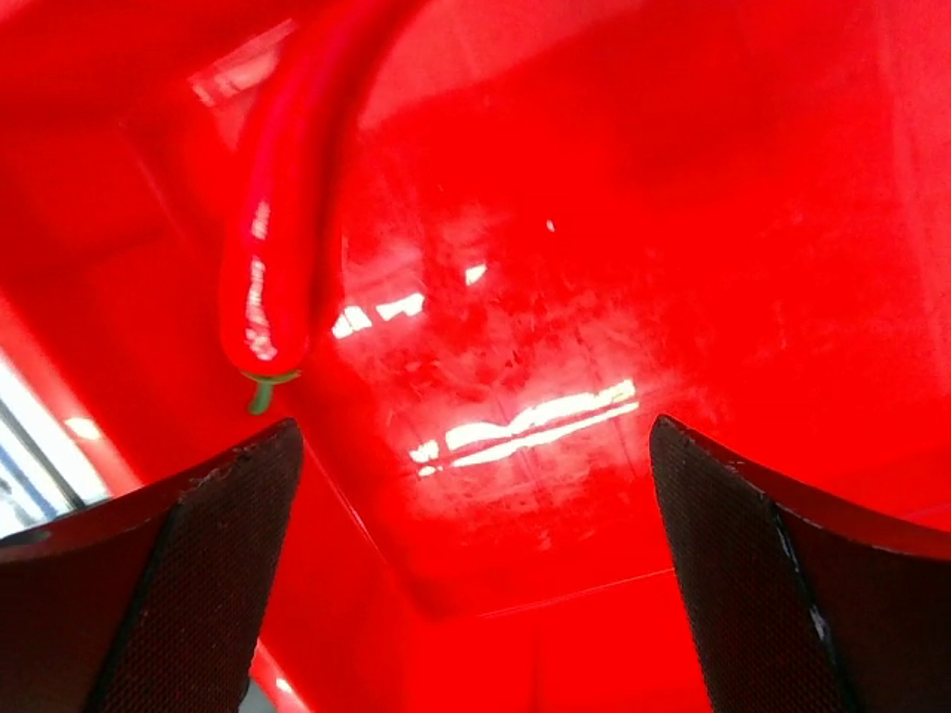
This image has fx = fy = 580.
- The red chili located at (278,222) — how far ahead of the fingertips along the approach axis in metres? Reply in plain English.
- 0.074 m ahead.
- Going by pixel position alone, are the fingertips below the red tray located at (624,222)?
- Yes.
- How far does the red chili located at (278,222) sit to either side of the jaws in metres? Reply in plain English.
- 0.064 m to the left, more or less.
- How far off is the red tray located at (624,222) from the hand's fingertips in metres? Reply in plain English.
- roughly 0.092 m
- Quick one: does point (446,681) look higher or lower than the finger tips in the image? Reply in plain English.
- In the image, point (446,681) appears lower than the finger tips.
